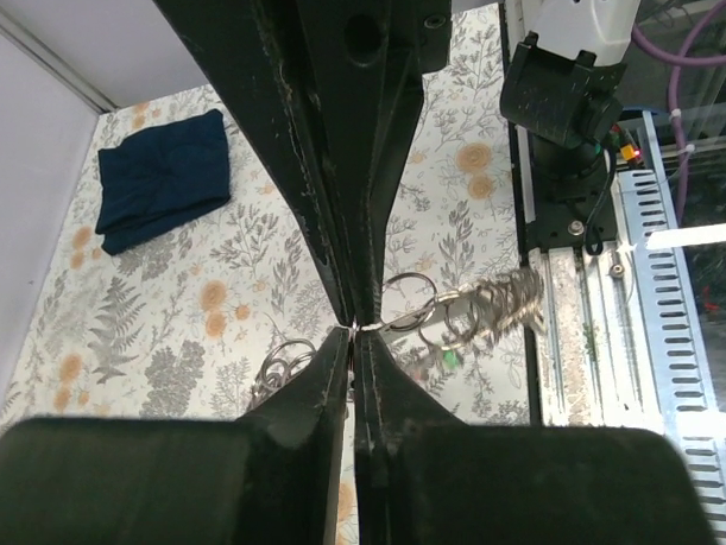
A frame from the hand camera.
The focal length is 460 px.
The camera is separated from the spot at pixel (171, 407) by 0.538 m.
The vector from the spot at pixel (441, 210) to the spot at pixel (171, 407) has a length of 0.387 m.
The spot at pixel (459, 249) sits 0.486 m from the camera.
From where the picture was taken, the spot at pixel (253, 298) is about 0.556 m away.
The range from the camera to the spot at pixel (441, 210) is 0.511 m.
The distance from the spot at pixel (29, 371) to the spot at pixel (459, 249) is 0.625 m.
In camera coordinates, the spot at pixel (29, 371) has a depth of 0.650 m.
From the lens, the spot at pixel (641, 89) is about 0.482 m away.
